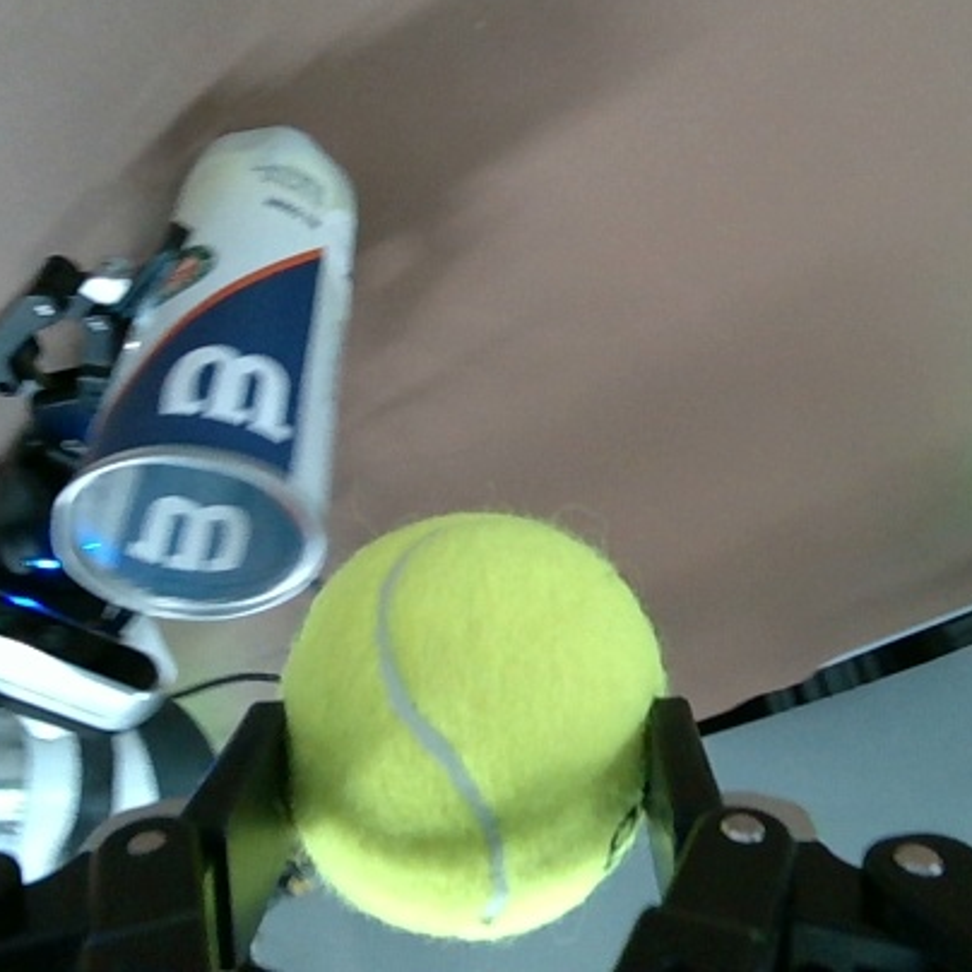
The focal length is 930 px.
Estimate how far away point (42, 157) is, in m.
0.404
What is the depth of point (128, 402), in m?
0.289
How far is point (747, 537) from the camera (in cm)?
67.5
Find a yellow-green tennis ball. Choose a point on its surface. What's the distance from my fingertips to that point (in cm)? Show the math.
Where the fingertips would meet: at (468, 737), depth: about 16.4 cm
Yellow-green tennis ball: at (472, 672), depth: about 13.3 cm
Ahead = object depth - fingertip depth = 13.3 - 16.4 = -3.1 cm
Right of the fingertips: about 0.3 cm
Down from the fingertips: about -2.0 cm
Total distance = sqrt(ahead^2 + right^2 + down^2) = sqrt((-3.1)^2 + 0.3^2 + (-2.0)^2) = 3.7 cm
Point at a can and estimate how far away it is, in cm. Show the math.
Pixel: (191, 516)
Opposite edges: (130, 337), (335, 420)
Size in the image = sqrt((335 - 130)^2 + (420 - 337)^2) = 221 px
Physical size: about 7.5 cm
Distance from the camera = focal length * physical size / size in the image = 930 * 7.5 / 221 = 31.6 cm
